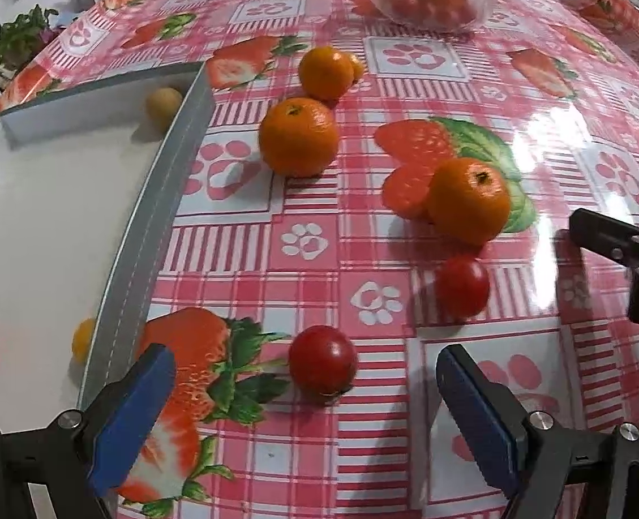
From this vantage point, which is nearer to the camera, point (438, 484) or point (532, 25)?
point (438, 484)

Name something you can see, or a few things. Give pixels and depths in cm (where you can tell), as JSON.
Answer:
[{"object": "red cherry tomato", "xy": [322, 360], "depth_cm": 10.7}, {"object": "tan fruit", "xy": [164, 102], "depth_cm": 17.6}, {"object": "small yellow fruit", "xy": [83, 340]}, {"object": "grey-walled white tray", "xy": [155, 214], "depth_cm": 13.4}]

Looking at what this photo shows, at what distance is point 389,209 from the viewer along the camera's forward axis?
0.509ft

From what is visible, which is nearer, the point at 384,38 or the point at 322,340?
the point at 322,340

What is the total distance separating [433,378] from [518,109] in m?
0.187

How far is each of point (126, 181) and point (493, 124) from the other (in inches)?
8.64

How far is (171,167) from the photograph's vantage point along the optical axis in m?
0.147

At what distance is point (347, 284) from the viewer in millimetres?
138

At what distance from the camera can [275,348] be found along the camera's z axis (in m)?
0.126

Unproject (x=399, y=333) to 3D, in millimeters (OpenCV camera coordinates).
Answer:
(30, 28, 127)

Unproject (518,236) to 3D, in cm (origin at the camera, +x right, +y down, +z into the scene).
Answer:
(9.4, -1.0, 14.5)

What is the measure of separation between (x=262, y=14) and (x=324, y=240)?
28.1cm

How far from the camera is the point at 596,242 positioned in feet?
0.402

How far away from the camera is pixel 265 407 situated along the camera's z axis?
0.116m

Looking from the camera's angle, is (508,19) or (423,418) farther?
(508,19)

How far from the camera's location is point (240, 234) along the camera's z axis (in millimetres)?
153

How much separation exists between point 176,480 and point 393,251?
4.95 inches

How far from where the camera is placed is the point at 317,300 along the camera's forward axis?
0.445ft
